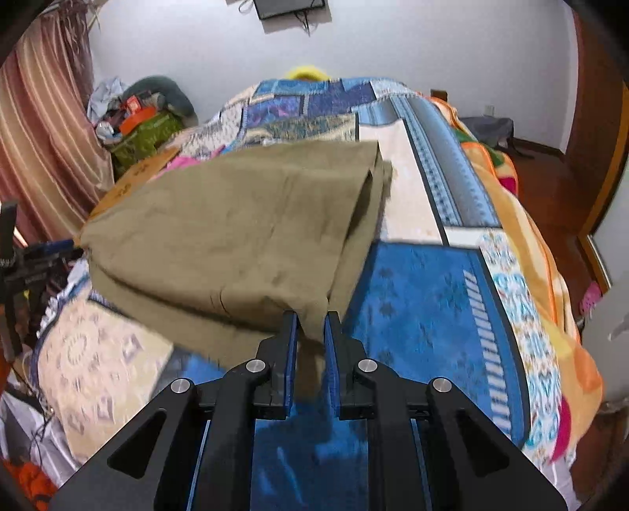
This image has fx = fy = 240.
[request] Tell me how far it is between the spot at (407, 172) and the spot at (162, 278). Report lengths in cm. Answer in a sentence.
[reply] The spot at (407, 172) and the spot at (162, 278) are 32.1 cm apart.
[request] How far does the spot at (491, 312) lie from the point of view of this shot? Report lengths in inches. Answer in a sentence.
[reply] Seen from the camera, the spot at (491, 312) lies at a depth of 6.0 in.
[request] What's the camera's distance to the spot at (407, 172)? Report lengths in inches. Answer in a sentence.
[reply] The spot at (407, 172) lies at roughly 12.1 in from the camera.
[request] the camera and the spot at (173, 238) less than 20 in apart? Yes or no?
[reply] yes
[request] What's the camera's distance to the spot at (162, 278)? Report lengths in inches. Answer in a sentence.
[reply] The estimated depth of the spot at (162, 278) from the camera is 6.2 in.
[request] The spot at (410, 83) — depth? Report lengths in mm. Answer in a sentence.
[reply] From where the picture was taken, the spot at (410, 83) is about 1127 mm away.
